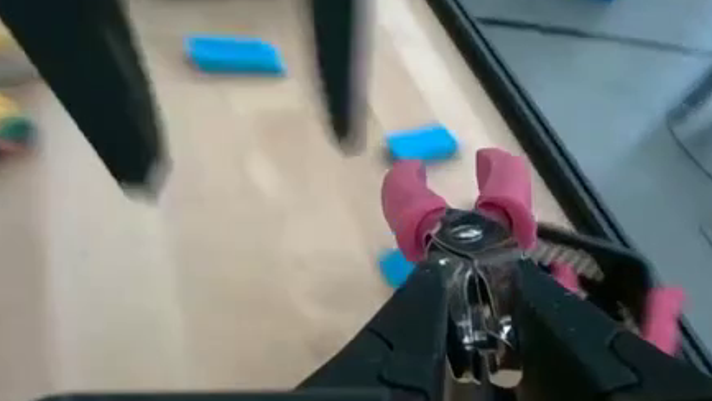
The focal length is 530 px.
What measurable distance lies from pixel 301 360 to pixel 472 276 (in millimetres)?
154

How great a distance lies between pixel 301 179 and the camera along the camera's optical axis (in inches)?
12.06

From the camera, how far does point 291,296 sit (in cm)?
26.0

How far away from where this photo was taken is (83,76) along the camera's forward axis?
0.083 m

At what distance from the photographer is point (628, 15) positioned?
309.2 centimetres

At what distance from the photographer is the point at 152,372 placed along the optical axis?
8.70 inches

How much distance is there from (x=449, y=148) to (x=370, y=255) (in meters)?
0.106

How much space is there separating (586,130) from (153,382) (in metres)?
2.200

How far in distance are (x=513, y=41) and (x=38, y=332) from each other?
97.41 inches

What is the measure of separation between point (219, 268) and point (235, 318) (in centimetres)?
2.6

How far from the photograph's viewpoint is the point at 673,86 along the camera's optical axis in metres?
2.702

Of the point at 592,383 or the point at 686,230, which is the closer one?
the point at 592,383

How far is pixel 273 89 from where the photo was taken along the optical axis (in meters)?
0.345

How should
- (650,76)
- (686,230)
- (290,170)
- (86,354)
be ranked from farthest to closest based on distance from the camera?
(650,76) → (686,230) → (290,170) → (86,354)

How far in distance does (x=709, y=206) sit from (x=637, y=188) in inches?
15.76

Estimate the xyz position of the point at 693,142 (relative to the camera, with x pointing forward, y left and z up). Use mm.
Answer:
(2374, -1616, 280)

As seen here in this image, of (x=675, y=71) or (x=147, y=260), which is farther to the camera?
(x=675, y=71)

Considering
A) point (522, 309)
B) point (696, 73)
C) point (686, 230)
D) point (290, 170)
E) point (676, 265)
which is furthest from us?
point (696, 73)

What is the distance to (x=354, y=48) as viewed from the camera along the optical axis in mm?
87

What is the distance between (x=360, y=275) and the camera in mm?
279

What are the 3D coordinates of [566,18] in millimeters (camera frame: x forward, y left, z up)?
(2758, -1139, 984)

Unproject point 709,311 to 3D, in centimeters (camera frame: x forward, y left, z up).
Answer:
(167.5, -119.6, -37.8)

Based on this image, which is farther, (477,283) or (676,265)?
(676,265)
